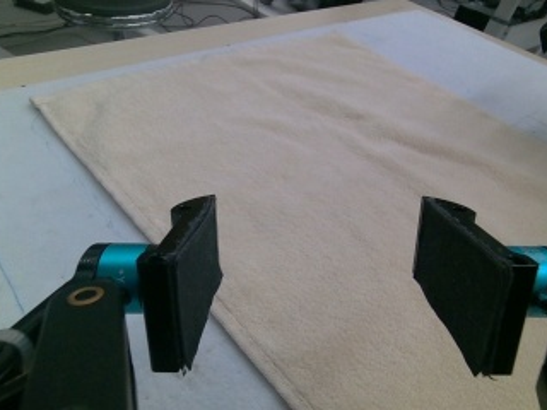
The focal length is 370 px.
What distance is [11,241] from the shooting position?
19.6 centimetres

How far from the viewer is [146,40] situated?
42.0cm

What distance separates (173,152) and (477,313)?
22.8cm

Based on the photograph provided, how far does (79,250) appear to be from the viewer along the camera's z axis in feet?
0.650

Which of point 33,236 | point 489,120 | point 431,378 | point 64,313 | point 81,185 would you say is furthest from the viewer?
point 489,120

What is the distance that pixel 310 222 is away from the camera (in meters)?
0.235

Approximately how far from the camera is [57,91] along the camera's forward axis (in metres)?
0.298

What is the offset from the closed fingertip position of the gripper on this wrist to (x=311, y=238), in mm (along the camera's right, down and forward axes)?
(11, 13, 113)

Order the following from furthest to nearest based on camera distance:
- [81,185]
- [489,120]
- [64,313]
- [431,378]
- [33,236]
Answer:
1. [489,120]
2. [81,185]
3. [33,236]
4. [431,378]
5. [64,313]

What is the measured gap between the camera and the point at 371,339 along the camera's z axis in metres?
0.185

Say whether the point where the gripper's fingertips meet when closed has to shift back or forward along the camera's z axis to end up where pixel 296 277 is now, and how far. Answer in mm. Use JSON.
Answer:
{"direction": "forward", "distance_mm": 92}

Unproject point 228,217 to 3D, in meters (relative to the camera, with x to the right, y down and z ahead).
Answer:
(-0.028, 0.008, 0.229)

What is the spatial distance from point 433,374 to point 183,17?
2172mm

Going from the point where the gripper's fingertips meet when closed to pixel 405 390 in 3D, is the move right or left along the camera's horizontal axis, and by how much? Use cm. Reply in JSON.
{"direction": "right", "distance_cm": 4.9}

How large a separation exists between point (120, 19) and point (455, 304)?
1.130 meters

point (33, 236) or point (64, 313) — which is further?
point (33, 236)

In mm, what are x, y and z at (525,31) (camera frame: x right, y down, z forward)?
(1113, -766, 1597)

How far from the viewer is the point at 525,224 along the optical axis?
0.863 ft

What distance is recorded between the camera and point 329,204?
24.9 cm

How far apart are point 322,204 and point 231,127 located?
10.1 cm

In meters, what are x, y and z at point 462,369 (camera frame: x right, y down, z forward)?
(0.094, 0.082, 0.181)

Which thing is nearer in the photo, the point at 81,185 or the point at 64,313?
the point at 64,313

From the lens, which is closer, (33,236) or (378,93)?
(33,236)

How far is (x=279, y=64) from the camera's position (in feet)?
1.271

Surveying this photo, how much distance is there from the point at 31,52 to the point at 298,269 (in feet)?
5.753

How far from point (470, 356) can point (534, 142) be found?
356 mm

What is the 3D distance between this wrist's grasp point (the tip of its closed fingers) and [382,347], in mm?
103
